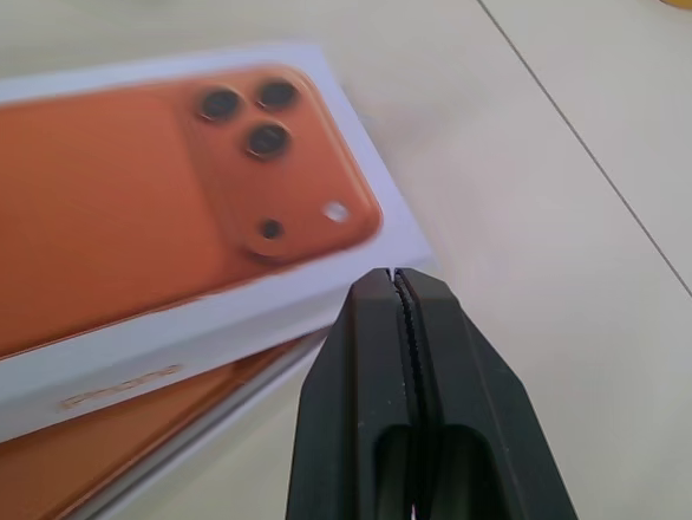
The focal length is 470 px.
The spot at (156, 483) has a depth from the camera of fifteen centimetres.
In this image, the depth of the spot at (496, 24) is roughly twenty-five centimetres.
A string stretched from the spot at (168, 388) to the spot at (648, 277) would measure twenty-three centimetres.
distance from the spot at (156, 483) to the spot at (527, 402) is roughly thirteen centimetres
